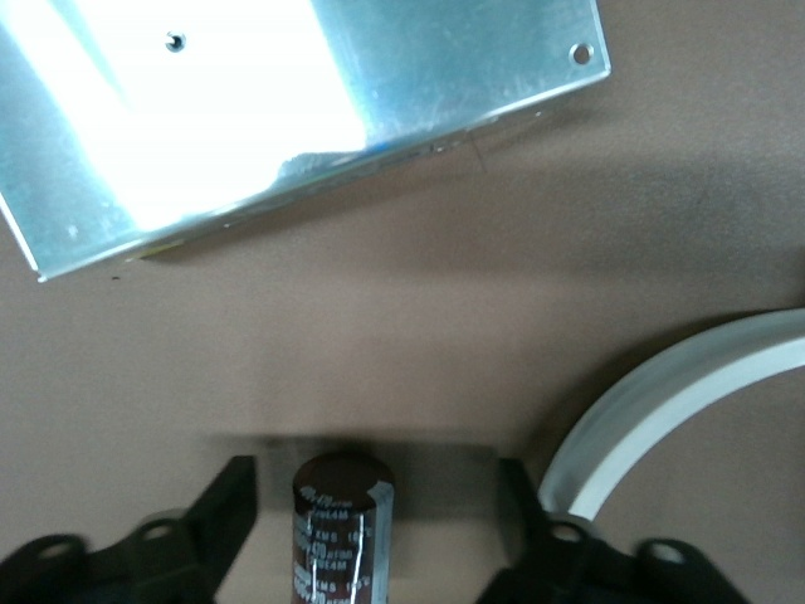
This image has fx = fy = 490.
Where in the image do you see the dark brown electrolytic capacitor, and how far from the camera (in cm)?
(342, 527), 13.2 centimetres
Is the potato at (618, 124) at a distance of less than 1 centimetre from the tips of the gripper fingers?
There isn't a potato in this view.
